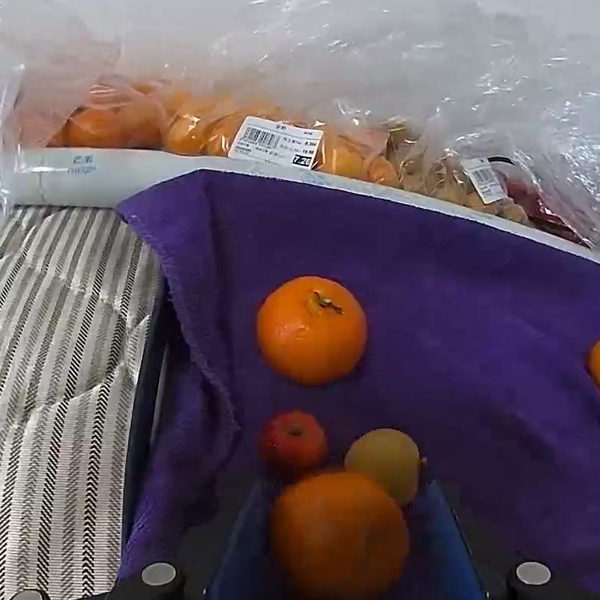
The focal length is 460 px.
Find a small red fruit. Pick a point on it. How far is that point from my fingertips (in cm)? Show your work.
Where the fingertips would meet: pixel (344, 488), depth: about 13.1 cm
Small red fruit: pixel (292, 439), depth: about 14.6 cm
Forward = object depth - fingertip depth = 14.6 - 13.1 = 1.5 cm
Right of the fingertips: about -1.7 cm
Down from the fingertips: about -1.2 cm
Straight-line distance = sqrt(forward^2 + right^2 + down^2) = sqrt(1.5^2 + (-1.7)^2 + (-1.2)^2) = 2.6 cm
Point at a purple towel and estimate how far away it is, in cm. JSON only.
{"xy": [487, 321], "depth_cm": 24.5}
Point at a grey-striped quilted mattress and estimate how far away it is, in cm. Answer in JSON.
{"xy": [7, 483], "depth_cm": 12.4}
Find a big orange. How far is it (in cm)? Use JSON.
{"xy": [338, 534], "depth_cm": 11.0}
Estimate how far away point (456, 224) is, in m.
0.252
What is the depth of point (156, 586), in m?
0.071
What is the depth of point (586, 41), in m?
0.262
